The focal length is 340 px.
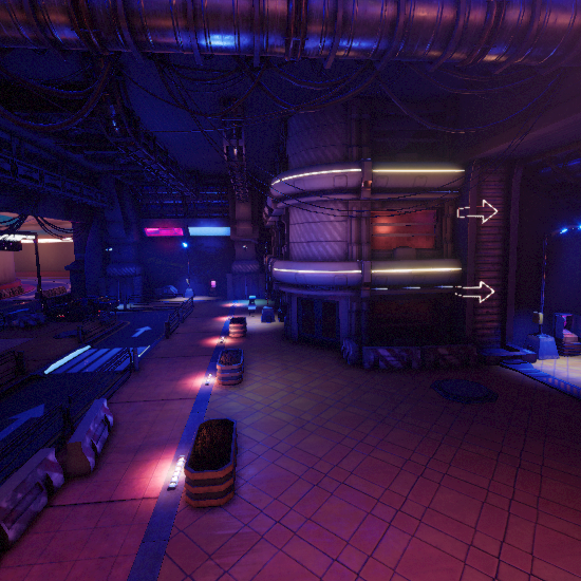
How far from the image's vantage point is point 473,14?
27.1 ft

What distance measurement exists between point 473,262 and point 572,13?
977 centimetres

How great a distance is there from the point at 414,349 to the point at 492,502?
812 cm

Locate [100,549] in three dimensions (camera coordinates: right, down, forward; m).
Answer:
(-3.48, 4.74, 6.31)

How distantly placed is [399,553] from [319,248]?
13047 millimetres

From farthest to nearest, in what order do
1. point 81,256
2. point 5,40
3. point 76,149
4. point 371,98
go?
point 81,256
point 76,149
point 371,98
point 5,40

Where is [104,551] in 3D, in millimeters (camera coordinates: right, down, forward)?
(-3394, 4743, 6265)

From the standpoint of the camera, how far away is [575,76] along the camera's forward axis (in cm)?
1023

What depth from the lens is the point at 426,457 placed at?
886cm

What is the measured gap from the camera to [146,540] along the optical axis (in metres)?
6.47

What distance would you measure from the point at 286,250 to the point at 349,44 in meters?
11.6

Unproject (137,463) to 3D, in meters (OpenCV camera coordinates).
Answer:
(-3.93, 4.42, 8.79)

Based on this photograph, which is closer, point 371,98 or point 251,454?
point 251,454

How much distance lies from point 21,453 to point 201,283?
2997 centimetres

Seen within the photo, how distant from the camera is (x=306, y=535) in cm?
658

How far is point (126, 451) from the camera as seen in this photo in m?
9.30

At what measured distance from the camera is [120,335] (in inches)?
888

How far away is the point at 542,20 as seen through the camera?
27.8 ft

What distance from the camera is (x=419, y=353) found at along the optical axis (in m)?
15.2

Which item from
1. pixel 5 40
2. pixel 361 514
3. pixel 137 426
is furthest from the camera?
pixel 137 426

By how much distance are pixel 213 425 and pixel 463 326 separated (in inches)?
525

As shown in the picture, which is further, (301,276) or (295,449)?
(301,276)

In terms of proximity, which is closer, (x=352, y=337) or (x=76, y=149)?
(x=352, y=337)
